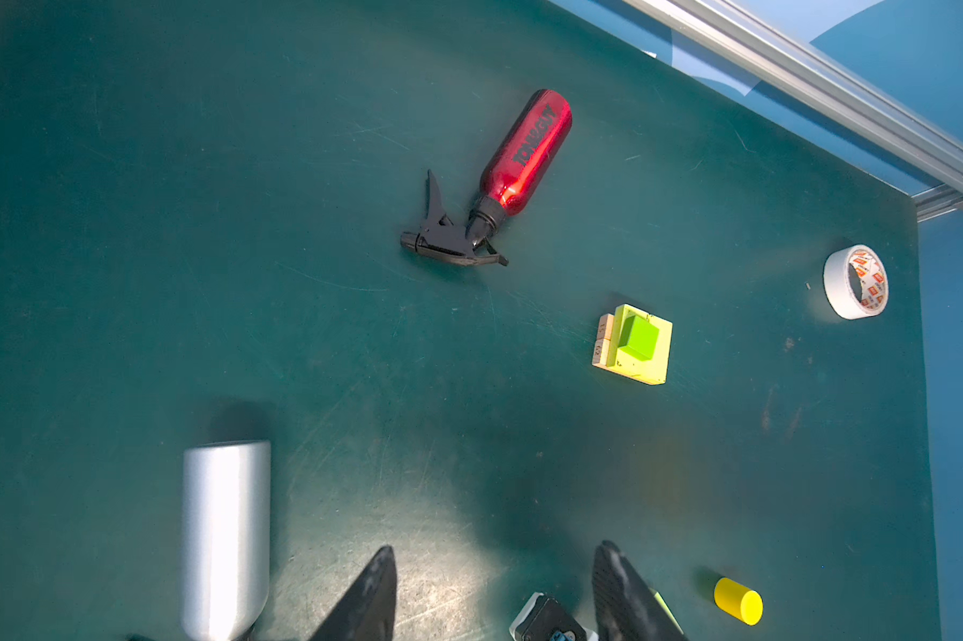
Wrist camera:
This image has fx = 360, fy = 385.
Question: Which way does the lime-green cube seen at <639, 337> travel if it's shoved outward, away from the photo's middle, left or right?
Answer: right

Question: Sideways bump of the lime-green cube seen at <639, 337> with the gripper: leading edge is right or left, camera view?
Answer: right

